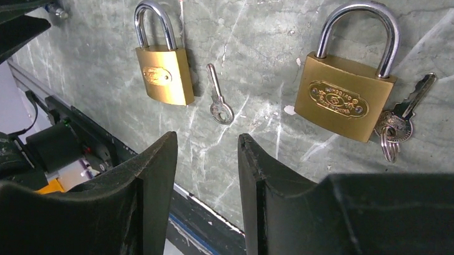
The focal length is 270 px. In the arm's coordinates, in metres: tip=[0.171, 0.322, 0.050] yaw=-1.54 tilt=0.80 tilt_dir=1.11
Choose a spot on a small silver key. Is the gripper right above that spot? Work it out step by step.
Small silver key: at (222, 112)
Where the gripper would land: (249, 111)
Gap right in the image ≈ -0.022 m
Gap up in the image ≈ -0.009 m
Image right, in the arm's axes = (cos(yaw), sin(yaw)) = (cos(-1.54), sin(-1.54)) = (0.031, -1.000)
Image up, in the arm's axes = (-sin(yaw), cos(yaw)) = (1.000, 0.031)
Move = gap right × image right + gap up × image up = -0.022 × (0.031, -1.000) + (-0.009) × (1.000, 0.031) = (-0.010, 0.022) m
Target = tip + move = (0.171, 0.322) + (-0.010, 0.022) = (0.161, 0.344) m
Distance to move = √((-0.010)² + 0.022²) = 0.024 m
Lined up (within 0.02 m)? 0.024 ≥ 0.02, so no
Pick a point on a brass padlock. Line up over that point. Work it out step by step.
Brass padlock: at (345, 89)
Where the gripper would land: (249, 111)
Gap right in the image ≈ 0.055 m
Gap up in the image ≈ 0.039 m
Image right, in the arm's axes = (cos(yaw), sin(yaw)) = (cos(-1.54), sin(-1.54)) = (0.031, -1.000)
Image up, in the arm's axes = (-sin(yaw), cos(yaw)) = (1.000, 0.031)
Move = gap right × image right + gap up × image up = 0.055 × (0.031, -1.000) + 0.039 × (1.000, 0.031) = (0.041, -0.054) m
Target = tip + move = (0.171, 0.322) + (0.041, -0.054) = (0.212, 0.268) m
Distance to move = √(0.041² + (-0.054)²) = 0.068 m
Lined up to begin with (within 0.02 m)? 0.068 ≥ 0.02, so no
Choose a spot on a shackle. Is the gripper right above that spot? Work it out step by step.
Shackle: at (373, 7)
Where the gripper would land: (249, 111)
Gap right in the image ≈ 0.057 m
Gap up in the image ≈ 0.072 m
Image right, in the arm's axes = (cos(yaw), sin(yaw)) = (cos(-1.54), sin(-1.54)) = (0.031, -1.000)
Image up, in the arm's axes = (-sin(yaw), cos(yaw)) = (1.000, 0.031)
Move = gap right × image right + gap up × image up = 0.057 × (0.031, -1.000) + 0.072 × (1.000, 0.031) = (0.074, -0.055) m
Target = tip + move = (0.171, 0.322) + (0.074, -0.055) = (0.245, 0.267) m
Distance to move = √(0.074² + (-0.055)²) = 0.092 m
Lined up (within 0.02 m)? 0.092 ≥ 0.02, so no
